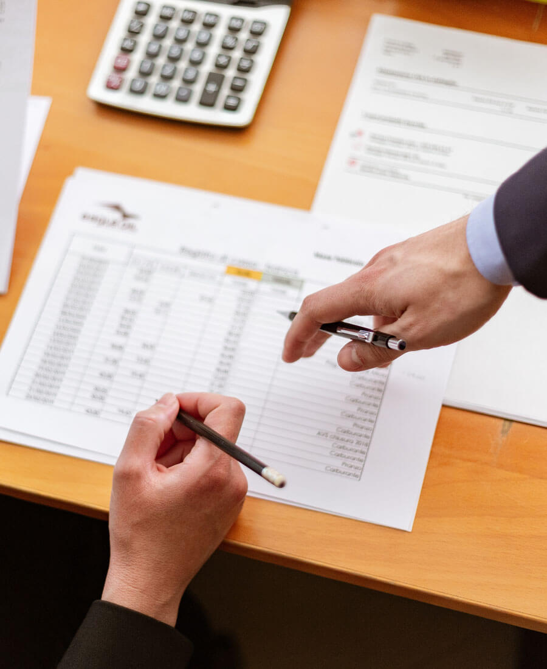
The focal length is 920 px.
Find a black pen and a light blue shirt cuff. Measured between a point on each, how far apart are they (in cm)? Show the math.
Black pen: pixel (358, 332), depth ≈ 63.1 cm
Light blue shirt cuff: pixel (487, 245), depth ≈ 57.1 cm
Difference across the image ≈ 9.3 cm
Depth difference = 63.1 - 57.1 = 6.0 cm
Total distance = sqrt(difference across the image^2 + depth difference^2) = sqrt(9.3^2 + 6.0^2) = 11.1 cm
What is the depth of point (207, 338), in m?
0.709
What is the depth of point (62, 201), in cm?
76.5
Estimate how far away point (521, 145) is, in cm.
74.4
